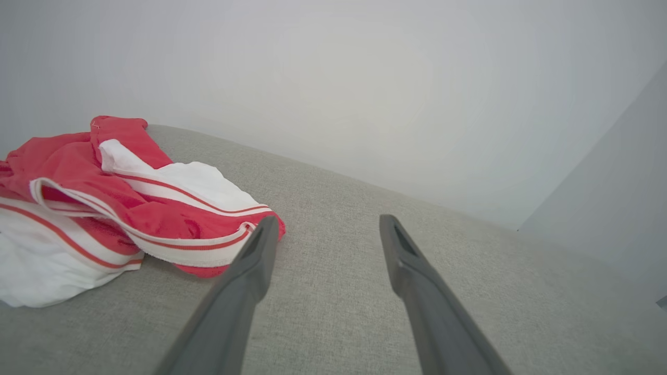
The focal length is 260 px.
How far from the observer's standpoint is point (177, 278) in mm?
217

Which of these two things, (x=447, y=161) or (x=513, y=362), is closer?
(x=513, y=362)

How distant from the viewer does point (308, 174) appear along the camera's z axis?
422 mm

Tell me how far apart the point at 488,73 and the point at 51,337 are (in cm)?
72.9

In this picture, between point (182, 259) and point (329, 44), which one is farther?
point (329, 44)

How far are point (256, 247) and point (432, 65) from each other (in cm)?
56.3

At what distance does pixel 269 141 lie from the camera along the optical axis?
607mm

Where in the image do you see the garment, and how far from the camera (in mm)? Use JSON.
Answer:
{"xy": [131, 209], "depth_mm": 185}

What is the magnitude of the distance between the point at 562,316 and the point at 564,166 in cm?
54.0

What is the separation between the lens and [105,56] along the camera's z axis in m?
0.505

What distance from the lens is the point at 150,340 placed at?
17.8 cm

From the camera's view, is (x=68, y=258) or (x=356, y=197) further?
(x=356, y=197)

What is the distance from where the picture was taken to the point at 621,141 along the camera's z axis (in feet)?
2.032

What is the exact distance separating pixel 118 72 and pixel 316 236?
56.7 cm

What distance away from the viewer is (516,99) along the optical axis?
0.572m

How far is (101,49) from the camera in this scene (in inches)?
19.59

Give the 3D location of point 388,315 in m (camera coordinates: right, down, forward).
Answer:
(0.053, 0.127, 0.240)

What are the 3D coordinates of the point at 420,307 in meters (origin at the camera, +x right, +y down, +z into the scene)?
(0.023, 0.033, 0.067)
